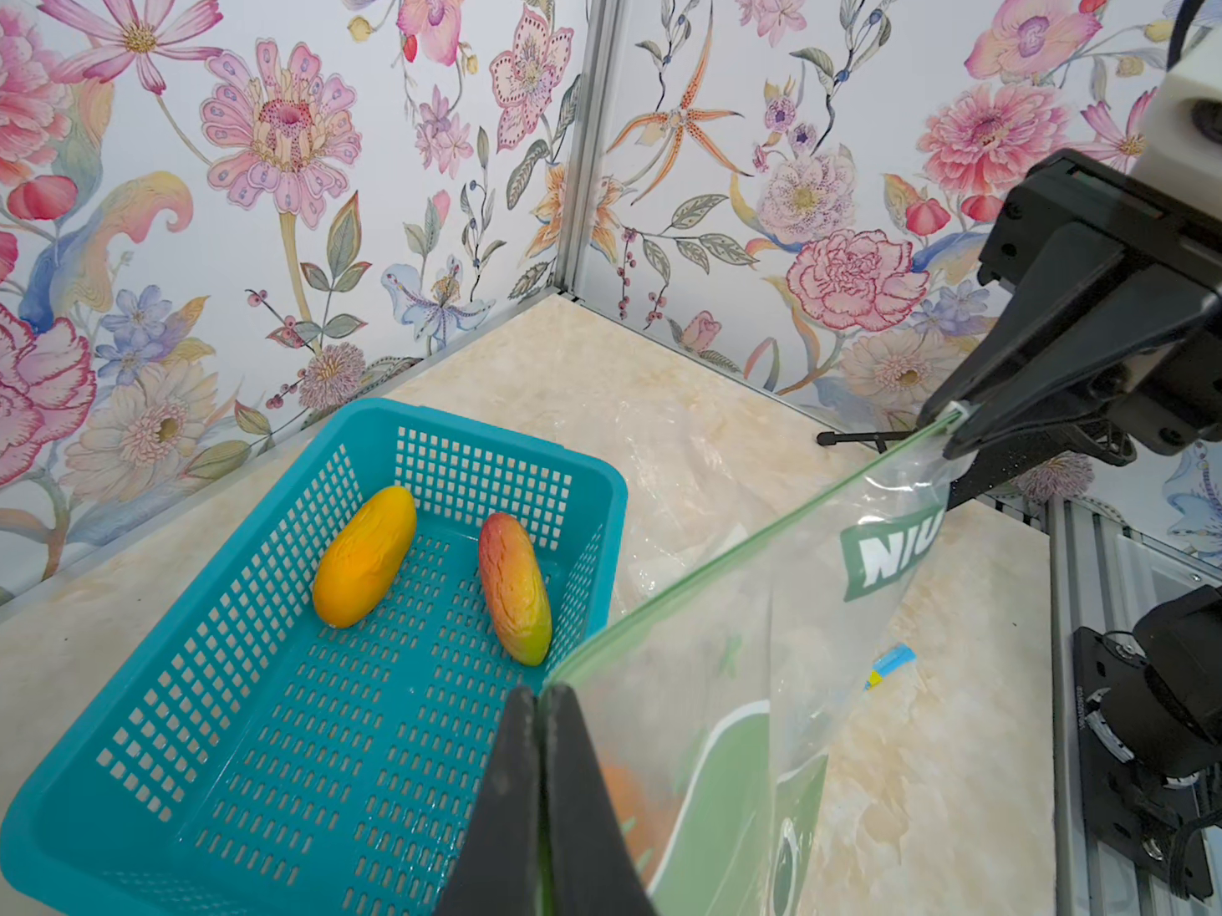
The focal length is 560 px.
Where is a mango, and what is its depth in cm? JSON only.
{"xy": [358, 569], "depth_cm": 44.0}
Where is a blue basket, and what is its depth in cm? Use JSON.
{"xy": [263, 775], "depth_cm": 37.4}
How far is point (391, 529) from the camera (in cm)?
47.3
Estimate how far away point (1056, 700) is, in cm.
49.5
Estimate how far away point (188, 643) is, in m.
0.35
